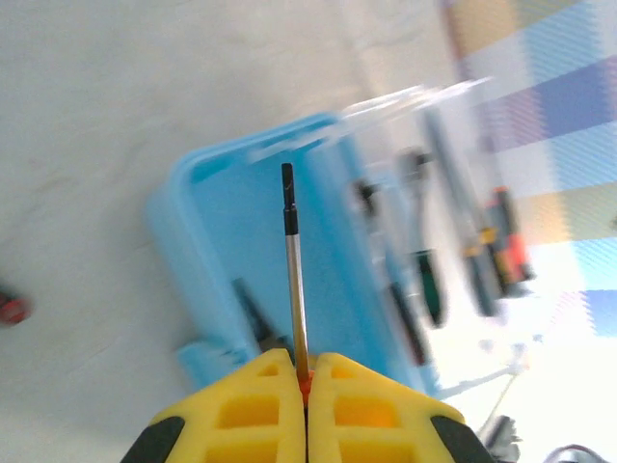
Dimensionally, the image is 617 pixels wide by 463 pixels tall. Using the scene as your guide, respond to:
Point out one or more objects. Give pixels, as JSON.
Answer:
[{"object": "screwdriver", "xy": [292, 260]}]

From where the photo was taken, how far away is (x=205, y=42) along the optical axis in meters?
0.299

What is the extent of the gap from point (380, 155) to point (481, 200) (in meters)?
0.138

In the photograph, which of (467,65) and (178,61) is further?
(467,65)

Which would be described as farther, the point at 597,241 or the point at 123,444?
the point at 597,241

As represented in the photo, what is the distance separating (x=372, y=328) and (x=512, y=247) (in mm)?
166

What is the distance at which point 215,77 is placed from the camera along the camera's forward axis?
0.301 m

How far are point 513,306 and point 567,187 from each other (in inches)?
15.46

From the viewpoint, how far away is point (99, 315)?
0.228 metres

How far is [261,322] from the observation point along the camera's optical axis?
0.295 metres

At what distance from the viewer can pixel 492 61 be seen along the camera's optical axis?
2.049 ft

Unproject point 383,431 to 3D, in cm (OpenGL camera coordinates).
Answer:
(1.2, -3.1, -5.8)

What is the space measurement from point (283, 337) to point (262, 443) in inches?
10.04

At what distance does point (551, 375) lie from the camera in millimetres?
701

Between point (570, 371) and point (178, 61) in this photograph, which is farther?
point (570, 371)

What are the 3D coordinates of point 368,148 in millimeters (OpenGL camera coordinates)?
(73, 94, -418)

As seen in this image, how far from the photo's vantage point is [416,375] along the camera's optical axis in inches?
10.95

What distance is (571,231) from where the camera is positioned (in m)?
0.618
